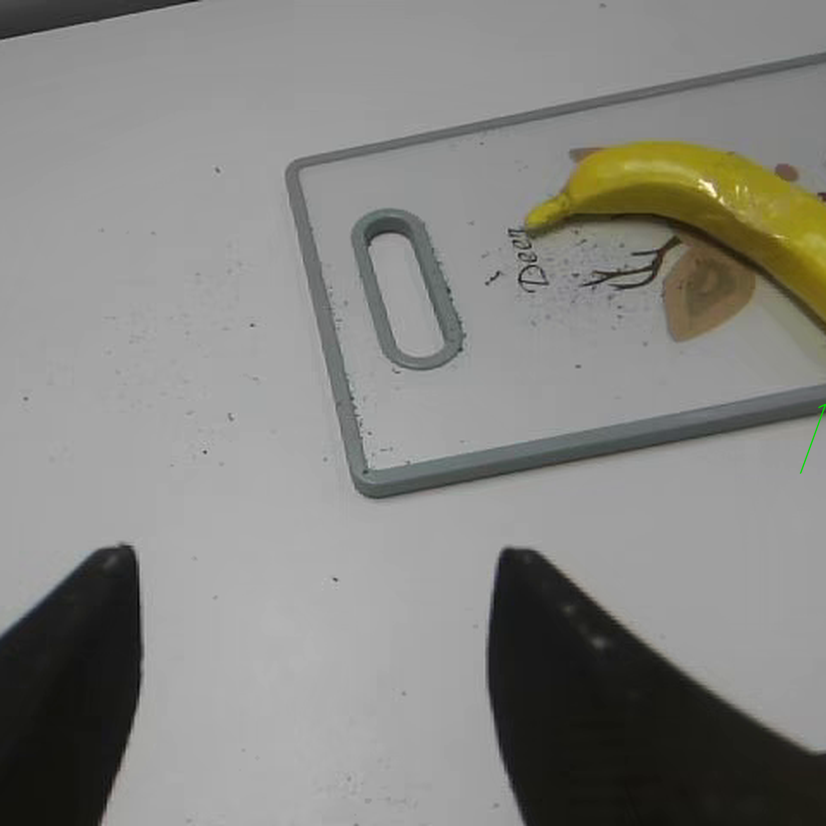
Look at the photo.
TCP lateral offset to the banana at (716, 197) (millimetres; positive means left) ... -192
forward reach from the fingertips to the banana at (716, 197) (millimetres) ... 307
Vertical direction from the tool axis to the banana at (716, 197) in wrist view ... up
